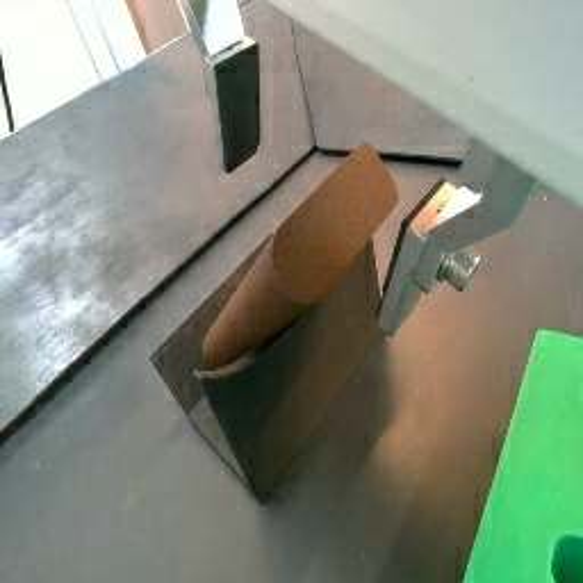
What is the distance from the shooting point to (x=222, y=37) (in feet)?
0.476

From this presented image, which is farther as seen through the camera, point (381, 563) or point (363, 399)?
point (363, 399)

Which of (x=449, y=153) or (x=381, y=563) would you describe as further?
(x=449, y=153)

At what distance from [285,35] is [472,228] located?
0.498m

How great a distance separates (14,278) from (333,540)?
33.6 cm

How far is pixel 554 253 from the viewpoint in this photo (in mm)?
234

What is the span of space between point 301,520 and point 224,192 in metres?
0.307

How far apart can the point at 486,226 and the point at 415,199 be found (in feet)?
0.815

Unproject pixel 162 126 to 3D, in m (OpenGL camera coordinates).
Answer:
(-0.144, 0.148, -0.418)

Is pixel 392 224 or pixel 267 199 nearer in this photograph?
pixel 392 224

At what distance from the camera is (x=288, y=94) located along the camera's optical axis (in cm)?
48.8

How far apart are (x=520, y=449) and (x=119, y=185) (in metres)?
0.392

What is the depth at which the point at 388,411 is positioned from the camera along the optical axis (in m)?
0.202

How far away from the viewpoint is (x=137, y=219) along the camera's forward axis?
0.380 meters

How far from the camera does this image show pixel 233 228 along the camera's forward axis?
1.357ft

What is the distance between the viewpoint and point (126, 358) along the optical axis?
0.320 meters

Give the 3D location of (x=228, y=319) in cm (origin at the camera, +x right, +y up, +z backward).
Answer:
(-2.8, -1.0, -17.7)

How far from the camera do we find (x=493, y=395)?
187 millimetres

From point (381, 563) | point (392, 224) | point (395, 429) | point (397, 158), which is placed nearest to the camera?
point (381, 563)

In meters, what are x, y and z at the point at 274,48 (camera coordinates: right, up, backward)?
(-0.015, 0.260, -0.502)

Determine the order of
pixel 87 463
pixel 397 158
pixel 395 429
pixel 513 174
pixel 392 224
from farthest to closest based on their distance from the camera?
pixel 397 158 → pixel 392 224 → pixel 87 463 → pixel 395 429 → pixel 513 174

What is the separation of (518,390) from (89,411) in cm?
30.3

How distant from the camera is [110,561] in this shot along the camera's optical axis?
0.652 feet
